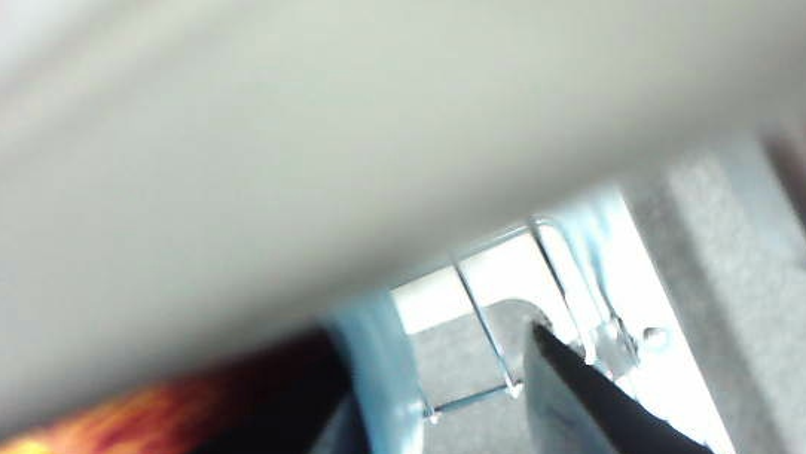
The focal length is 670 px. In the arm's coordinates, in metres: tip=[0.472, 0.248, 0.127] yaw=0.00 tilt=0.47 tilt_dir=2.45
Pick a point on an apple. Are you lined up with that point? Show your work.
Apple: at (136, 427)
Going straight down, the gripper lands at: (566, 265)
Error right in the image ≈ -0.042 m
Error up in the image ≈ -0.009 m
Image right, in the arm's axes = (cos(yaw), sin(yaw)) = (cos(0.00), sin(0.00)) = (1.000, 0.000)
Image up, in the arm's axes = (-sin(yaw), cos(yaw)) = (0.000, 1.000)
Move = error right × image right + error up × image up = -0.042 × (1.000, 0.000) + (-0.009) × (0.000, 1.000) = (-0.042, -0.009) m
New position = tip + move = (0.472, 0.248) + (-0.042, -0.009) = (0.430, 0.239) m
Length of the move = √((-0.042)² + (-0.009)²) = 0.043 m
Lined up (within 0.02 m)? 0.043 ≥ 0.02, so no
